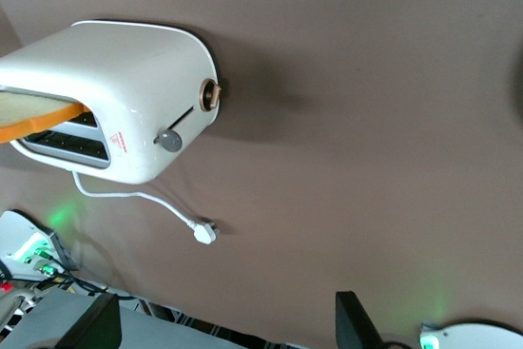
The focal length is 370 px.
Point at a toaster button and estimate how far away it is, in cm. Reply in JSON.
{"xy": [169, 139], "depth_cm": 35.4}
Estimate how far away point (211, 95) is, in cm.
43.5
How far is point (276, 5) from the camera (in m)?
0.388
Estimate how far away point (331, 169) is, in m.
0.483
